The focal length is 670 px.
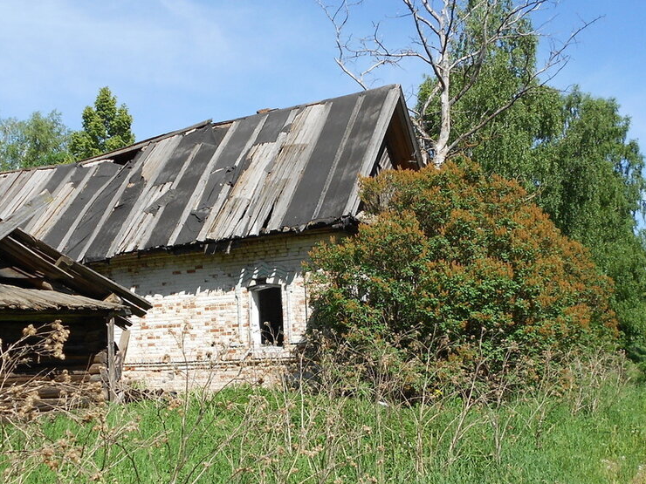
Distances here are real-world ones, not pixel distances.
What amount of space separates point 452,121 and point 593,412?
1760cm

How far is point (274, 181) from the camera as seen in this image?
14.8m

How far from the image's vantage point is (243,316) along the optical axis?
46.8ft

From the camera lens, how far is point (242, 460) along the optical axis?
3.62m

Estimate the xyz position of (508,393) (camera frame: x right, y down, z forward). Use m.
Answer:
(2.70, 2.24, 9.93)

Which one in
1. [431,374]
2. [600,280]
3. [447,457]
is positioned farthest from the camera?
[600,280]

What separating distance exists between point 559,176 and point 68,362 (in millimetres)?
19359

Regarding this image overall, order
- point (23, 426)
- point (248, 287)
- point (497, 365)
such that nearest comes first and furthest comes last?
point (23, 426) → point (497, 365) → point (248, 287)

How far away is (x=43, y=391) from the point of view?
32.8ft

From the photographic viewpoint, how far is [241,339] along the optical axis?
1408 centimetres

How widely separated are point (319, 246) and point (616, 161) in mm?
22386

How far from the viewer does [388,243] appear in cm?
1139

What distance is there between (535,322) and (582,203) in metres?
14.8

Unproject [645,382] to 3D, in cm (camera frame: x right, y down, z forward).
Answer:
(907, 402, 1961)

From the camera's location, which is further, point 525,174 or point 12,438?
point 525,174

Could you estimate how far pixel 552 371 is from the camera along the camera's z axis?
10.1m

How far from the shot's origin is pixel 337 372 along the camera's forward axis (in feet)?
24.5

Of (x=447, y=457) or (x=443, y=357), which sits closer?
(x=447, y=457)

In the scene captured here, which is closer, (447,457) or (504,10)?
(447,457)

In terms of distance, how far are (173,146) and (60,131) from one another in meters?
26.0

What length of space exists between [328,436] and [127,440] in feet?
4.07

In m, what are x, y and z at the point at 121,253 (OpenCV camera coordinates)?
(-4.66, 0.26, 15.09)

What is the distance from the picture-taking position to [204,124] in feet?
60.3
